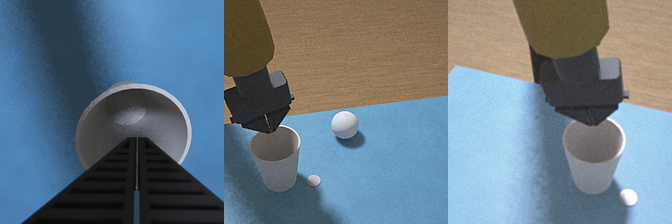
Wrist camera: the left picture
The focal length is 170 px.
Is the cup at (132, 122) farther from the camera than point (123, 7), or is it the other way around?
Options: the cup at (132, 122) | point (123, 7)
Answer:
the cup at (132, 122)
How far is point (11, 124) from me, looking through this camera?
Options: 12.9 centimetres | 68.4 centimetres | 22.5 centimetres | 39.3 centimetres
Answer:
22.5 centimetres
What depth would a depth sensor at the camera report for point (222, 179)?
Options: 25.2 centimetres | 48.8 centimetres | 6.7 centimetres | 13.0 centimetres
Answer:
25.2 centimetres
Quick sanity check: point (185, 145) more than 6.3 centimetres out from the camera?
Options: No | Yes
Answer:
Yes
Which of these is closer to the viewer: point (197, 18) or point (18, 189)?
Options: point (18, 189) | point (197, 18)
Answer:
point (197, 18)
